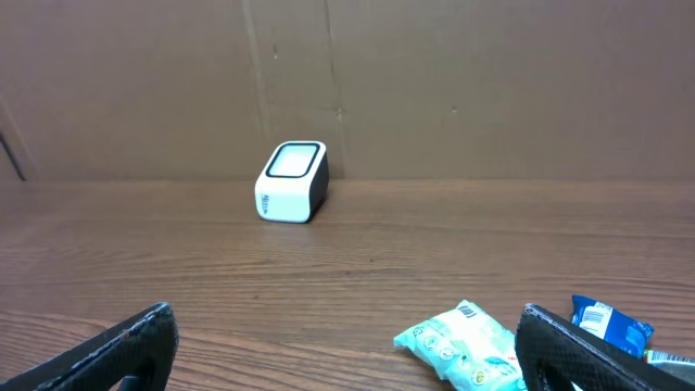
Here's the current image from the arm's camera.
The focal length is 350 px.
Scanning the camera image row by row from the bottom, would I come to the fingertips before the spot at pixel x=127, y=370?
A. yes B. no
B.
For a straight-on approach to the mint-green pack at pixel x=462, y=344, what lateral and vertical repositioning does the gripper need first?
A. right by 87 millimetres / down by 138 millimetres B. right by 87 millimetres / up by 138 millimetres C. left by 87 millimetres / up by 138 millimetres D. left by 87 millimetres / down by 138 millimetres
A.
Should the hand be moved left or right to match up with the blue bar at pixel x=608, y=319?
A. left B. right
B.
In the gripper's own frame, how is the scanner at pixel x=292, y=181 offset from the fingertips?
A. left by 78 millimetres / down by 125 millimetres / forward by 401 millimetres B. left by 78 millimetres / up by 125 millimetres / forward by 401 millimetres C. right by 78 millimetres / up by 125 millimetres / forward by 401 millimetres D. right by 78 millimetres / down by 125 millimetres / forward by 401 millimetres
A.
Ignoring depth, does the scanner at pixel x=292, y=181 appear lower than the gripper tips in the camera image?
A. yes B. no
B.
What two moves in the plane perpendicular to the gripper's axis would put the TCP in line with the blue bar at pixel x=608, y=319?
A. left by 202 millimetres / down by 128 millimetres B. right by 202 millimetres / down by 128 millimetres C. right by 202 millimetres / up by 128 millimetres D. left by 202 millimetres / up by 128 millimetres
B.
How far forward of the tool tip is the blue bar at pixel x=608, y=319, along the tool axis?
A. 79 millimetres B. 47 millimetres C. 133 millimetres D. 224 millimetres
C.
